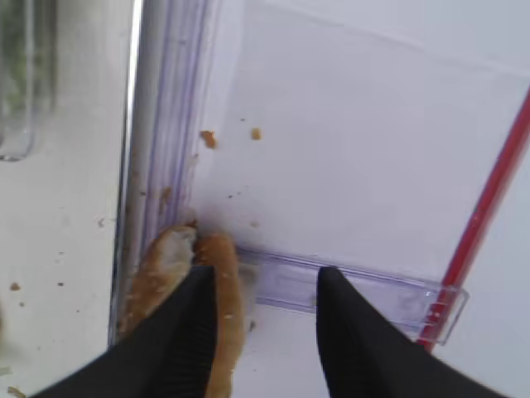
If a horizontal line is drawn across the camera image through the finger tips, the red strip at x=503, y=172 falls above it.
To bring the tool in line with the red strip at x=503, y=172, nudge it right.
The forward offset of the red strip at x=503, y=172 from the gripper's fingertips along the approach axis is 9.7 cm.
